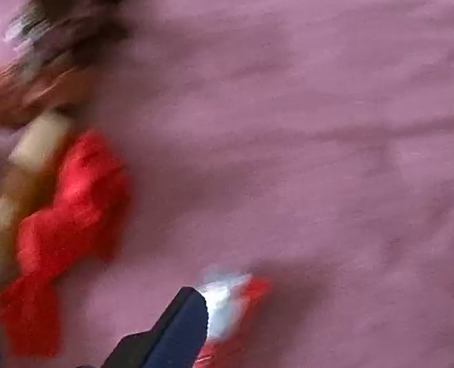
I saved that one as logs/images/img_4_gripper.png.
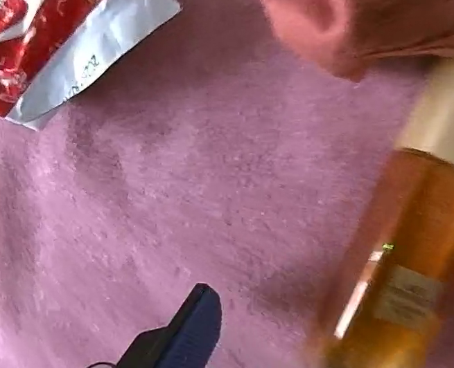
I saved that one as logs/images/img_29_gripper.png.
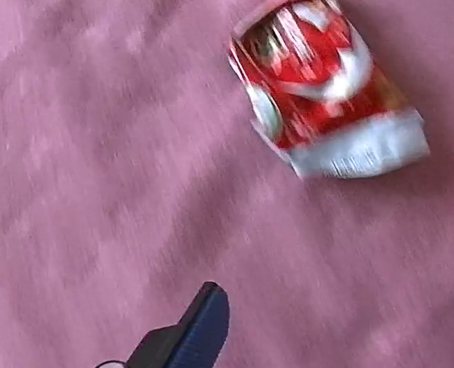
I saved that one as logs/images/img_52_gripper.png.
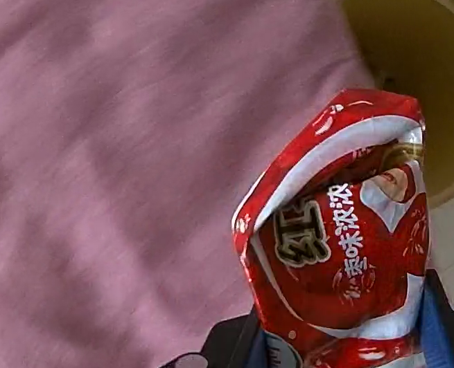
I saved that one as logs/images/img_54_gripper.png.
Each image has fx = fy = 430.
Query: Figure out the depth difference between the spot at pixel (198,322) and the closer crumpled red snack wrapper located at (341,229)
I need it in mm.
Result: 93
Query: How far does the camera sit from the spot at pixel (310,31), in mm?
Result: 188
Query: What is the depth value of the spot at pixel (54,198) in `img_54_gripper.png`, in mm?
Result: 180
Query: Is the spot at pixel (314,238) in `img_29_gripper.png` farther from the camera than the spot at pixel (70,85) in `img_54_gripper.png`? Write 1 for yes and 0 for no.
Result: 0
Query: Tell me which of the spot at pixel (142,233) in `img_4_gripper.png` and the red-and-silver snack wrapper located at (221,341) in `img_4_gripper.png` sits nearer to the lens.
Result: red-and-silver snack wrapper located at (221,341) in `img_4_gripper.png`
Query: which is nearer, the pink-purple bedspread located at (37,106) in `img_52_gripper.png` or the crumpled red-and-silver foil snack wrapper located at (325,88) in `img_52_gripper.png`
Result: crumpled red-and-silver foil snack wrapper
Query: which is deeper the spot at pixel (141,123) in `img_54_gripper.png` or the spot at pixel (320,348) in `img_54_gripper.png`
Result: spot at pixel (141,123) in `img_54_gripper.png`
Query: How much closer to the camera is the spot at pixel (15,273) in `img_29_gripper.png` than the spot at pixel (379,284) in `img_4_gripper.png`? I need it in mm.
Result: 111
